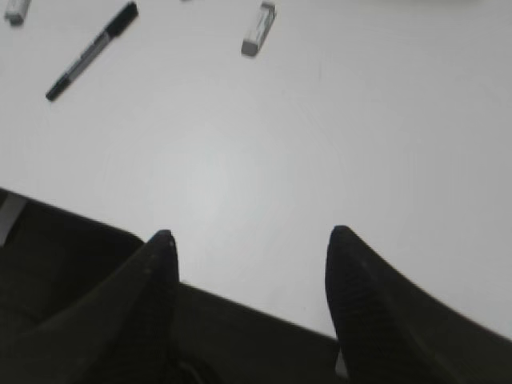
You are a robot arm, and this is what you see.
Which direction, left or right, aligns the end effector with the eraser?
Right
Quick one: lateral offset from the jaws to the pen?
6.3 inches to the left
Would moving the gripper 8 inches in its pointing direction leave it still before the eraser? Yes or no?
Yes
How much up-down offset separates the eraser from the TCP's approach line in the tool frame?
1.8 inches up
